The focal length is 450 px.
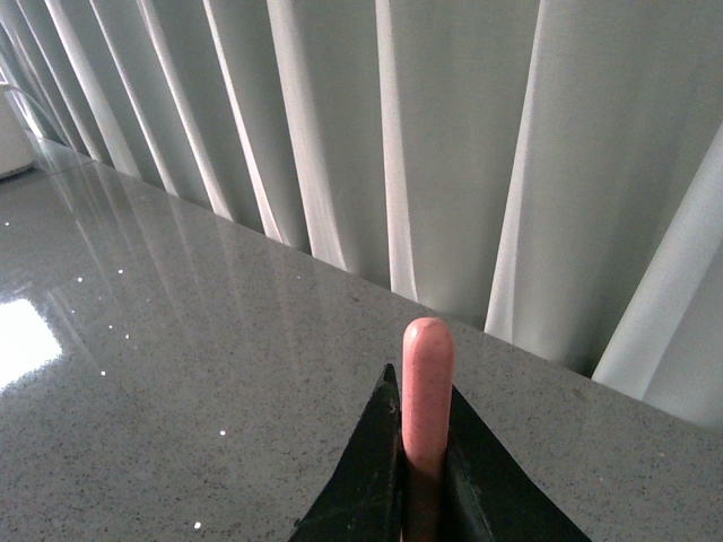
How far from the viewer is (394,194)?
486 millimetres

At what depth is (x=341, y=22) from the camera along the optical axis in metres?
0.445

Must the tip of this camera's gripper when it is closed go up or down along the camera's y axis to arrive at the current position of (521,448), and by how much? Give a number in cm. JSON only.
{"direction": "down", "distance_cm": 12.9}

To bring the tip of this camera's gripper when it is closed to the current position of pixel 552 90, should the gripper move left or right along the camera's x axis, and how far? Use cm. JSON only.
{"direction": "right", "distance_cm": 12.7}

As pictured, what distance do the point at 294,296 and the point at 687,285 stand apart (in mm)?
430

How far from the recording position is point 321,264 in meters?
0.658

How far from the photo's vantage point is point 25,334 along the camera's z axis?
0.591 m

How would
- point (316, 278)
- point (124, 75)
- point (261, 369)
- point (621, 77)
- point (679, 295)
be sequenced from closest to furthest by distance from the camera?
point (621, 77) → point (679, 295) → point (261, 369) → point (316, 278) → point (124, 75)

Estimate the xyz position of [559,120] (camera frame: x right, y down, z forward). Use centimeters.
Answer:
(14.5, -11.5, 32.7)

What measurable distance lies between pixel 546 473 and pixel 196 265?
21.59 inches

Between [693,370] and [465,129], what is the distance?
0.939 ft

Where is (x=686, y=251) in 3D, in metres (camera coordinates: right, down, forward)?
(0.228, -0.018, 0.313)

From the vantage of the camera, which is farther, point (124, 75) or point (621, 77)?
point (124, 75)

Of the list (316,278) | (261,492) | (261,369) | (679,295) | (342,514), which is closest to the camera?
(342,514)

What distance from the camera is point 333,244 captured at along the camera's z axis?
2.052 feet

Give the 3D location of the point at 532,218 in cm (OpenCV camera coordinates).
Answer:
(14.6, -5.0, 38.3)

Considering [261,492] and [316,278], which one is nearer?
[261,492]

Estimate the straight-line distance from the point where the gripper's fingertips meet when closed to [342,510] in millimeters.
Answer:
43

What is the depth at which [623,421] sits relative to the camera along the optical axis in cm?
40.5

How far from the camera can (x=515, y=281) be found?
1.429ft

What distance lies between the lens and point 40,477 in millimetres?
411

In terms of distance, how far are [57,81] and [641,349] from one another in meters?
1.271

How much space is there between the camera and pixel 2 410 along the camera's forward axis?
0.484 m

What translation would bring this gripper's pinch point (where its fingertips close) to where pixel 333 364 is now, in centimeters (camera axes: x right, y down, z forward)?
(-3.9, 7.3, 39.3)

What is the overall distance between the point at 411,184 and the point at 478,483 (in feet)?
1.384

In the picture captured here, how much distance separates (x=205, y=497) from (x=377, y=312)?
275mm

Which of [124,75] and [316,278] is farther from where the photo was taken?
[124,75]
